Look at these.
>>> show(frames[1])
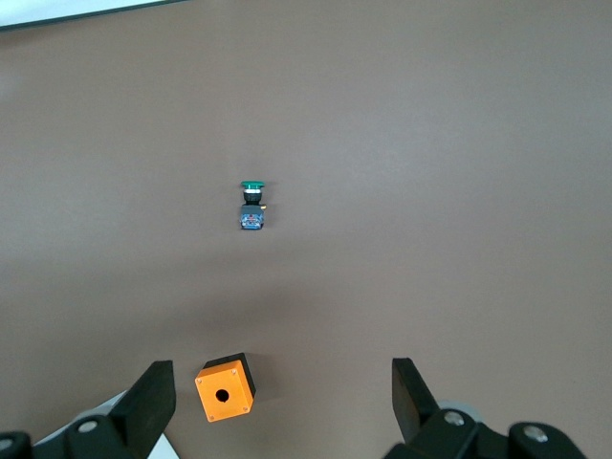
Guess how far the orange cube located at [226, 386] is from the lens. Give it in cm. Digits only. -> 59.6
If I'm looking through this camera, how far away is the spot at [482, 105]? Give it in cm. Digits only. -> 59.9
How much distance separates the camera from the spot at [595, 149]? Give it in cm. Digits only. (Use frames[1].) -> 59.9
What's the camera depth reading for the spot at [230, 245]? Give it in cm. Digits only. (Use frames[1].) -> 64.0
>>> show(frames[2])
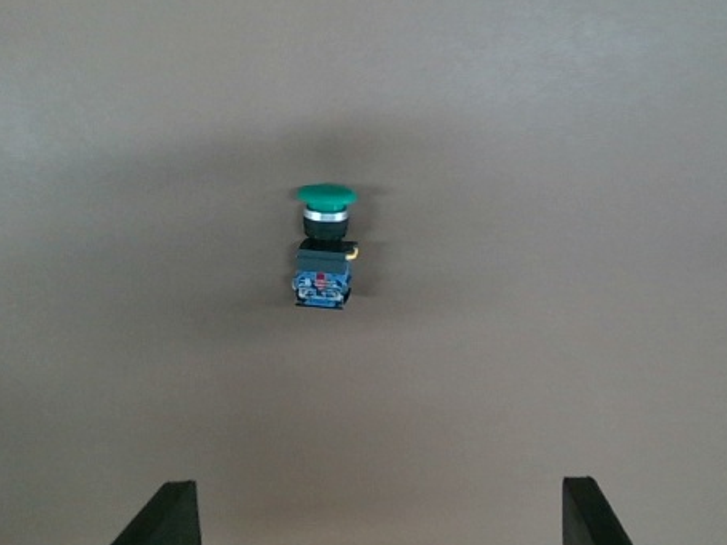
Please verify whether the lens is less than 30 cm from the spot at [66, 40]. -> No
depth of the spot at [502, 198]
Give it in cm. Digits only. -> 41.2
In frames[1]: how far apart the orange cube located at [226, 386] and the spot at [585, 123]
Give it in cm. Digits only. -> 72.3
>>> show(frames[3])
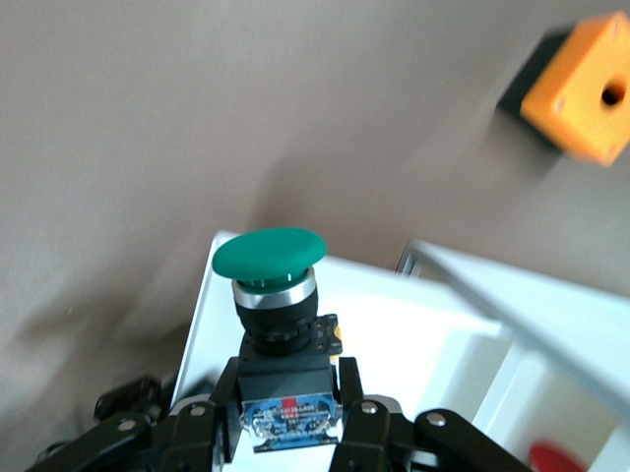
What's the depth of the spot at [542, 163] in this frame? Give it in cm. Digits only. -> 35.5
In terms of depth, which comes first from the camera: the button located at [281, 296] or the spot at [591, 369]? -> button located at [281, 296]
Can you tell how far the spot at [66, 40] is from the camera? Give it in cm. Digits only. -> 25.6
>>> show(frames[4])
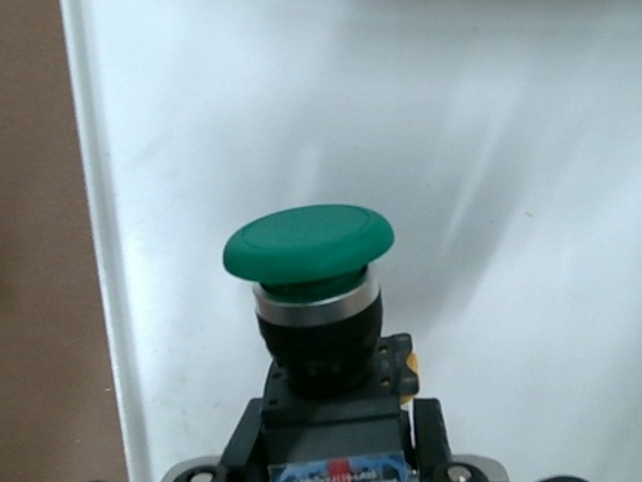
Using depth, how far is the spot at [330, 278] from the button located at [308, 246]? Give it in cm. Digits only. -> 0.9
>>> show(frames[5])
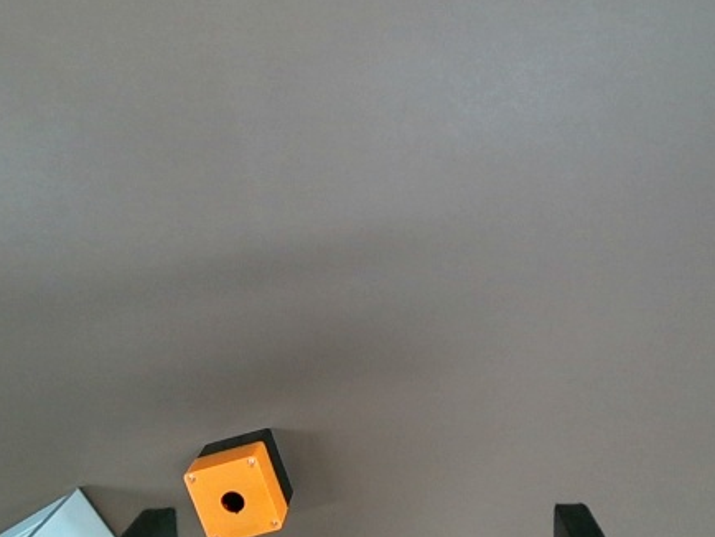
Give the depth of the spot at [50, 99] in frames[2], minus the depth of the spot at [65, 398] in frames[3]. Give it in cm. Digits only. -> 7.7
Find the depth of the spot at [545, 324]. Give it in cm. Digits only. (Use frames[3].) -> 22.5
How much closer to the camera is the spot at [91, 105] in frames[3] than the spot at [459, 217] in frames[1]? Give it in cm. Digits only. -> 34.7
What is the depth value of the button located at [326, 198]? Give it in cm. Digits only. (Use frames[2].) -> 39.6
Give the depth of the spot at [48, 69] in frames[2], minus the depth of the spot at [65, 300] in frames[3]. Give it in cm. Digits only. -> 10.4
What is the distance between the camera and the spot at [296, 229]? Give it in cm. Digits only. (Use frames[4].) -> 14.1
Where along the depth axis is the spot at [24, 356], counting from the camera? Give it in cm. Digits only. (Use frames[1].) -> 67.3
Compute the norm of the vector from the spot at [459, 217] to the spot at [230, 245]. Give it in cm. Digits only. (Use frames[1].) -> 39.1
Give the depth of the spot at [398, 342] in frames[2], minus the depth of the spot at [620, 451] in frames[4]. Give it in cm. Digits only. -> 18.8
